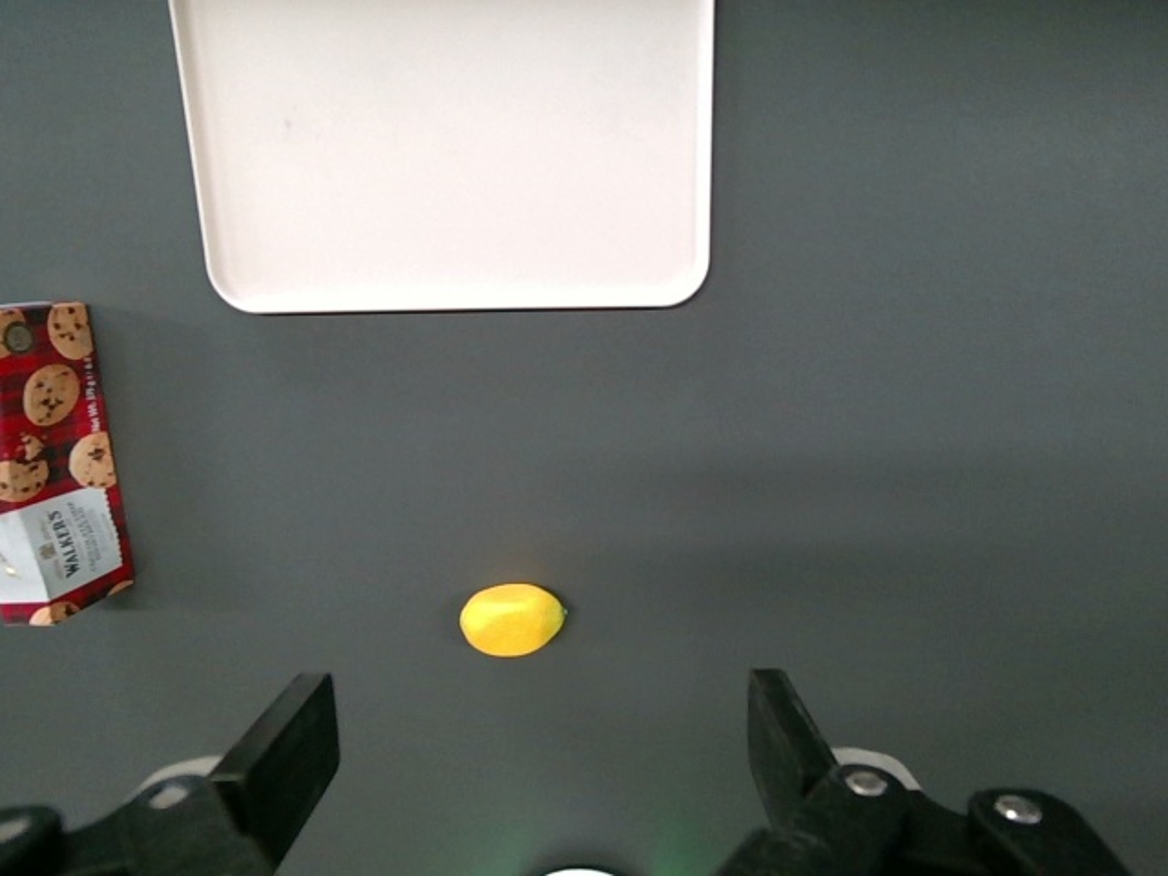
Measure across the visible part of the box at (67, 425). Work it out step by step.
Real size ≈ 24.1 cm
Opposite edges: (67, 303), (67, 617)
Apparent size = 617 - 303 = 314 px
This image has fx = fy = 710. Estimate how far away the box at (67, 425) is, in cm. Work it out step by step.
Distance = focal length · real size / apparent size = 710 · 24.1 / 314 = 54.5 cm
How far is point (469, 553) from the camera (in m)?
0.591
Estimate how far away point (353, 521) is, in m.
0.588
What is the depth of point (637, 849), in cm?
65.5
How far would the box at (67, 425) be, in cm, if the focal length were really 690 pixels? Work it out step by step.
Distance = focal length · real size / apparent size = 690 · 24.1 / 314 = 53.0 cm
